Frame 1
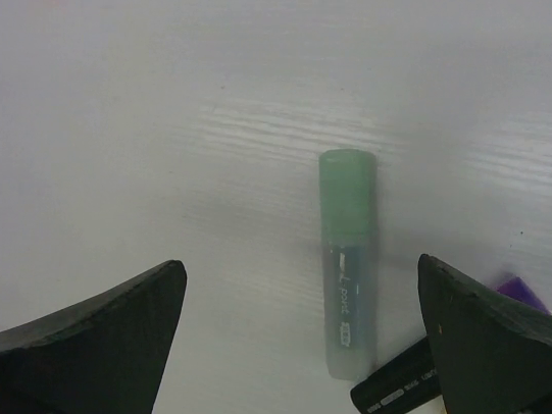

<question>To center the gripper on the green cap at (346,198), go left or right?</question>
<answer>right</answer>
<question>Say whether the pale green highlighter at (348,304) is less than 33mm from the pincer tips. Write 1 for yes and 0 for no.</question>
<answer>0</answer>
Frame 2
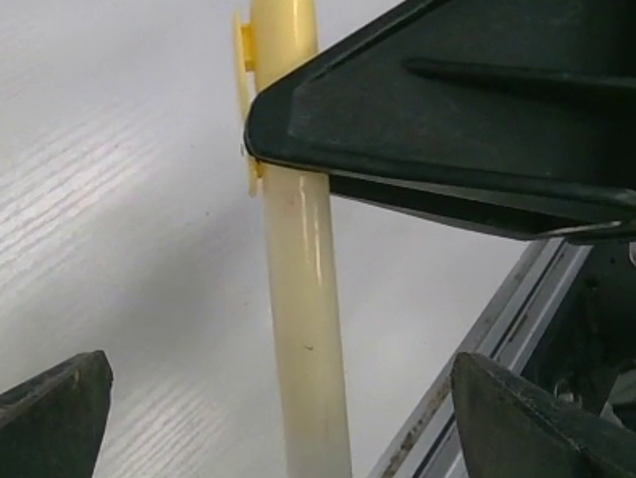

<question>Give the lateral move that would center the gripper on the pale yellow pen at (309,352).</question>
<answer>right by 7mm</answer>
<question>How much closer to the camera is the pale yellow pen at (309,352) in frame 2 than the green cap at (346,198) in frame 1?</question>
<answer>62mm</answer>
